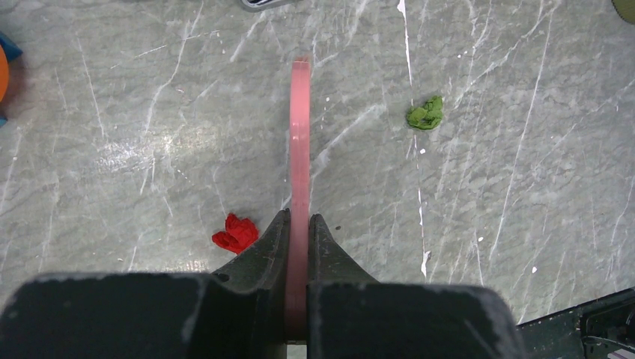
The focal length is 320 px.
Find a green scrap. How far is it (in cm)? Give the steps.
Location: (424, 116)
Opposite edges: (410, 125), (442, 107)
Size in pixels = sqrt((442 - 410)^2 + (125 - 107)^2) = 37 px
Real size ≈ 4.0 cm
Distance from the camera = focal length * real size / size in pixels = 320 * 4.0 / 37 = 34.6 cm
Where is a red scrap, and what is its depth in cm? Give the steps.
Location: (239, 235)
Opposite edges: (226, 248), (248, 219)
Size in pixels = sqrt((248 - 226)^2 + (248 - 219)^2) = 36 px
Real size ≈ 3.5 cm
Distance from the camera = focal length * real size / size in pixels = 320 * 3.5 / 36 = 31.1 cm
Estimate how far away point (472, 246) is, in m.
0.407
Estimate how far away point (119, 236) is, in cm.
29.3
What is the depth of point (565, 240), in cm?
45.3
